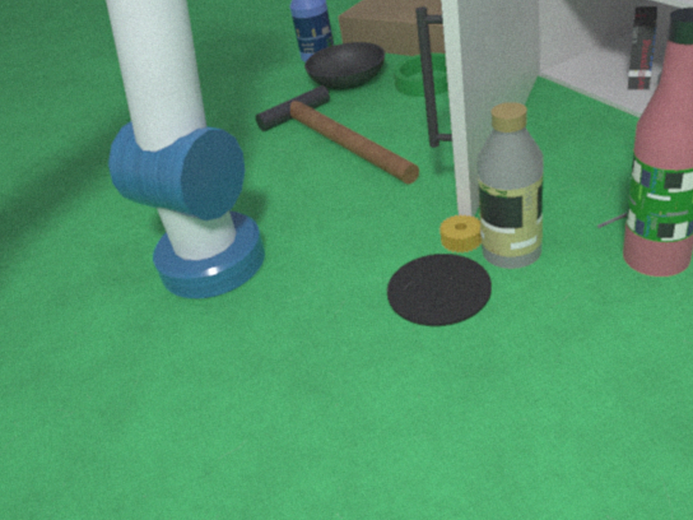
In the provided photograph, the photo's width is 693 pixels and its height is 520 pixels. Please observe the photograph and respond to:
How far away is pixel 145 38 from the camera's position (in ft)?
1.922

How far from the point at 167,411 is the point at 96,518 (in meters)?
0.103

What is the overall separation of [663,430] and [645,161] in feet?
0.714

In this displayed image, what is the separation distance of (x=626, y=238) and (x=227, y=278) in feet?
1.268

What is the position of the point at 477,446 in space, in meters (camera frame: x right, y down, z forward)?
(0.099, 0.141, 0.519)

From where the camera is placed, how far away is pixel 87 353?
0.675m

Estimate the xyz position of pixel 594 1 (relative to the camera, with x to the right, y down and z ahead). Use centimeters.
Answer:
(34.6, -36.0, 95.4)

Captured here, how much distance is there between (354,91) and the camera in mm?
1032

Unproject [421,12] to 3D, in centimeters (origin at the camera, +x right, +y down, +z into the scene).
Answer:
(6.9, -22.7, 63.2)

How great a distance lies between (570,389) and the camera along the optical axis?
545 millimetres

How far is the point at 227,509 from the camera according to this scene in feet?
1.689

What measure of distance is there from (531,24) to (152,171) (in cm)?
53.5

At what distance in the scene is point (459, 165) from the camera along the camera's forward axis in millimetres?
692

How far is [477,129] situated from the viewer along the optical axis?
702 mm

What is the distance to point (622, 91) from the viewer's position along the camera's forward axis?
2.914 feet

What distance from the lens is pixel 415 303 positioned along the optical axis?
646 mm
